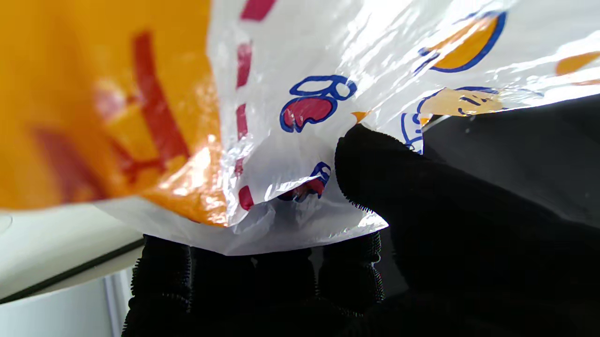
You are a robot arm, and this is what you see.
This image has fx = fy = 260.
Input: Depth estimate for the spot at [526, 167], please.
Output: 76.7 in or so.
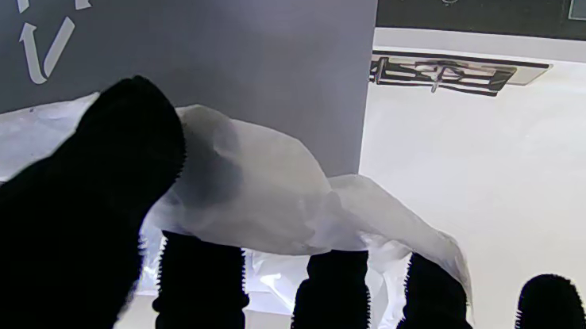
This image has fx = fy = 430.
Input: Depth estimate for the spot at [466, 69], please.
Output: 21.5 in or so.
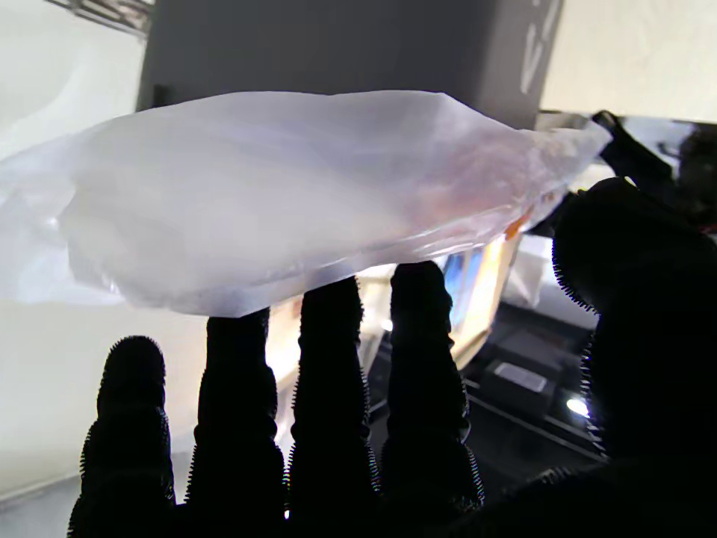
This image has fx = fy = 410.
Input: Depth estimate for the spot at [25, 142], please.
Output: 15.6 in or so.
